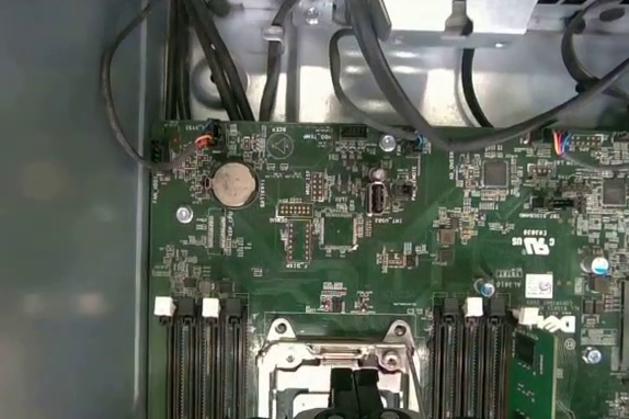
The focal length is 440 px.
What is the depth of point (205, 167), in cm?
20.4
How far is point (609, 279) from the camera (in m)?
0.207
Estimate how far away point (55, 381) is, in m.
0.137
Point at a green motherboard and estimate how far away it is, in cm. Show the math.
Pixel: (333, 241)
Edge pixels: (150, 289), (621, 292)
Span in pixels = √((621 - 150)² + (292 - 289)²) = 471 px
True span ≈ 22.4 cm
Distance = focal length × true span / span in pixels = 440 × 22.4 / 471 = 20.9 cm
